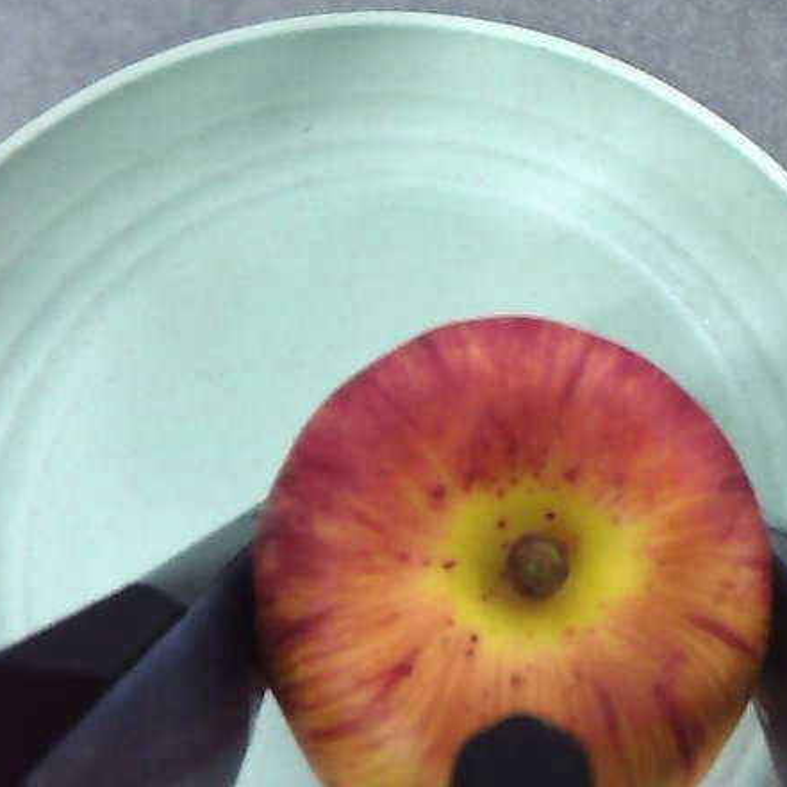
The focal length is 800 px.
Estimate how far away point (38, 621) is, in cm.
15.3
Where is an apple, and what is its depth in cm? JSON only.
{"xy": [513, 527], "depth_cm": 9.4}
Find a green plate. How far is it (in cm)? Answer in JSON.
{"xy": [273, 198], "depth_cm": 18.0}
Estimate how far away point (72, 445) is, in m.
0.163
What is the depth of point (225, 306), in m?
0.173
